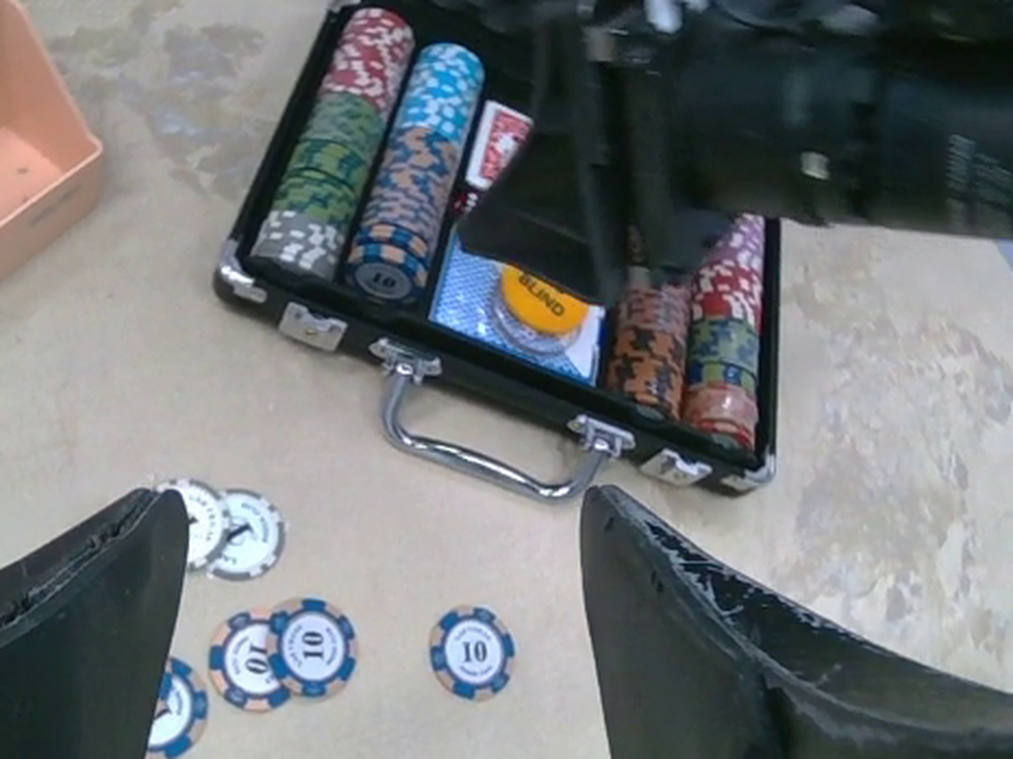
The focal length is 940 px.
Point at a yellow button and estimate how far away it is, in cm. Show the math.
Position in the image: (540, 314)
Edges: (500, 285), (580, 325)
Apparent size = √((580 - 500)² + (325 - 285)²) = 89 px
Real size ≈ 4.5 cm
Distance from the camera = focal length · real size / apparent size = 940 · 4.5 / 89 = 47.5 cm
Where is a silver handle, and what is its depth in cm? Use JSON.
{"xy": [405, 364], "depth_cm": 43.4}
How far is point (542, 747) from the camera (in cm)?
40.8
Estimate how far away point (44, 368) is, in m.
0.408
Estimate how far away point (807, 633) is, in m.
0.086
